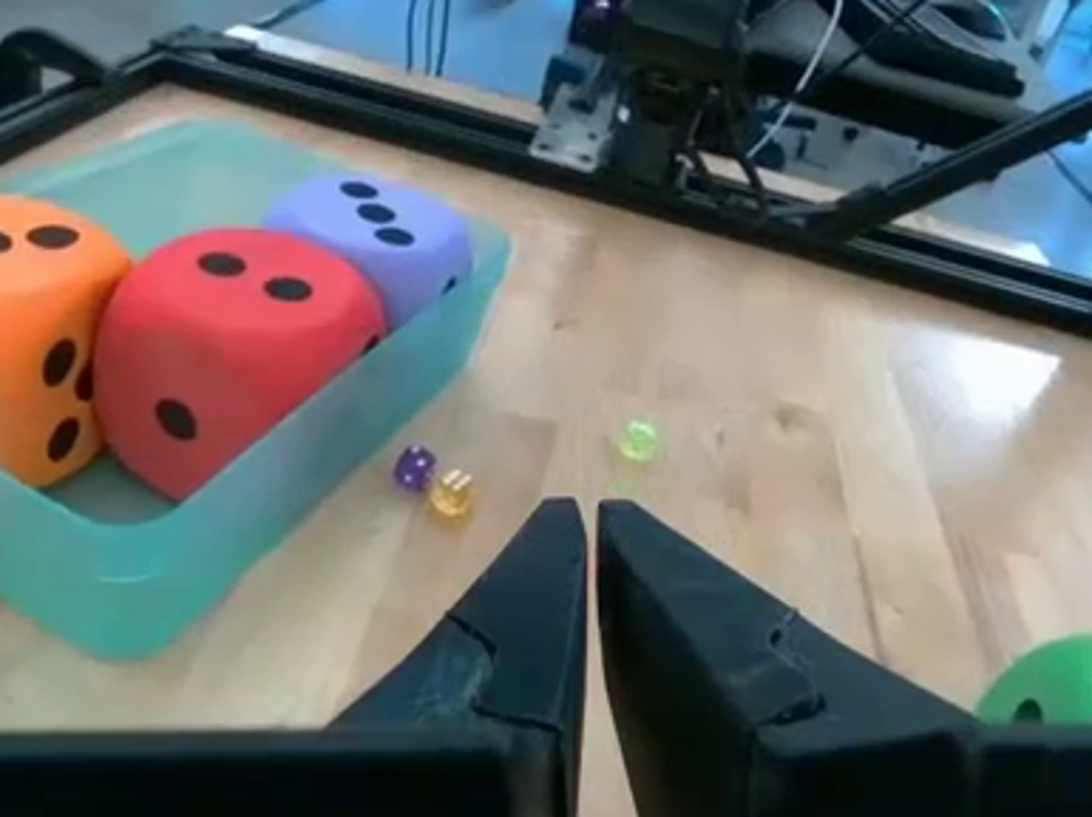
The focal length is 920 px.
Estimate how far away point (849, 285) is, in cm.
64.2
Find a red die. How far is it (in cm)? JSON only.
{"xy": [242, 319], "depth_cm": 30.0}
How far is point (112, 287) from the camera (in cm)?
31.6
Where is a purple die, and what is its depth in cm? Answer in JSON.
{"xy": [418, 460], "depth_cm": 37.3}
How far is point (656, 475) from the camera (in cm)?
41.8
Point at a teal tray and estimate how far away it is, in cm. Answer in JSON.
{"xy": [109, 560], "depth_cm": 24.9}
